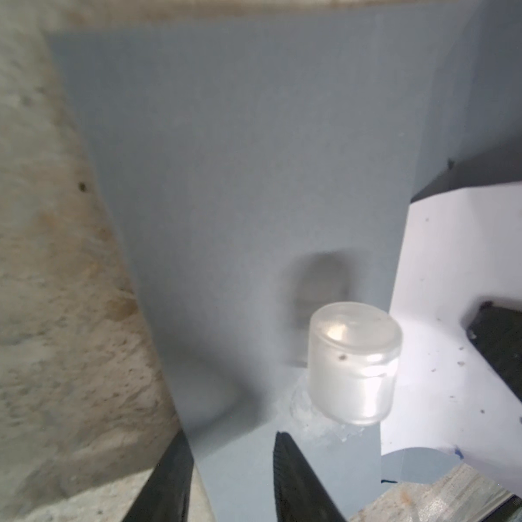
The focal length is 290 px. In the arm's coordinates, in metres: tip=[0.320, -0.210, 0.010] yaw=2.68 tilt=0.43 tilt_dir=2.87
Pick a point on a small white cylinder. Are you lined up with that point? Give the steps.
Small white cylinder: pixel (356, 401)
Going straight down, the gripper lands at: (224, 432)
Gap right in the image ≈ 0.030 m
Gap up in the image ≈ 0.022 m
Image right, in the arm's axes = (cos(yaw), sin(yaw)) = (cos(2.68), sin(2.68)) = (-0.895, 0.445)
Image up, in the arm's axes = (-sin(yaw), cos(yaw)) = (-0.445, -0.895)
Move = gap right × image right + gap up × image up = 0.030 × (-0.895, 0.445) + 0.022 × (-0.445, -0.895) = (-0.037, -0.006) m
Goal = tip + move = (0.320, -0.210) + (-0.037, -0.006) = (0.283, -0.216) m
Length of the move = √((-0.037)² + (-0.006)²) = 0.037 m
Lined up (within 0.02 m)? 0.037 ≥ 0.02, so no
